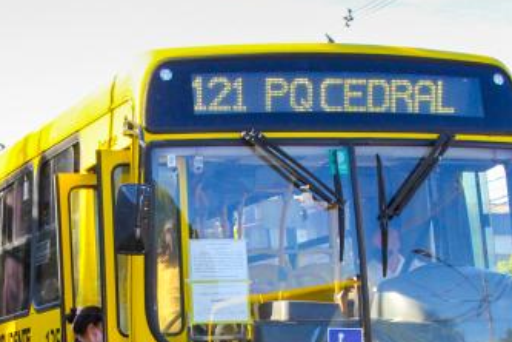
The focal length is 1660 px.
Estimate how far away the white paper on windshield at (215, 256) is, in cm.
987.5
